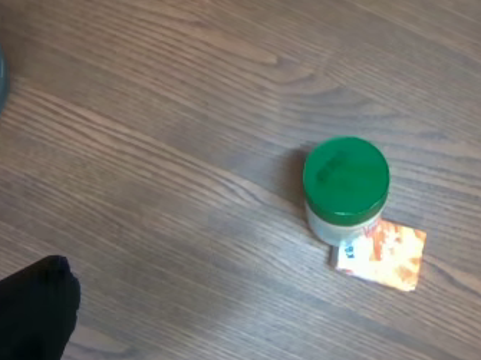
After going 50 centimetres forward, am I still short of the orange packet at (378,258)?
no
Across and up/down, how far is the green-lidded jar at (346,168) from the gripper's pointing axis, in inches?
right by 1.4 inches and down by 4.6 inches
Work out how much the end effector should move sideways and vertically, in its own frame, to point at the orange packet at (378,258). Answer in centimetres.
right by 6.7 centimetres and down by 21.5 centimetres
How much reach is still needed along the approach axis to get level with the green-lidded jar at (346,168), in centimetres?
23.1 centimetres
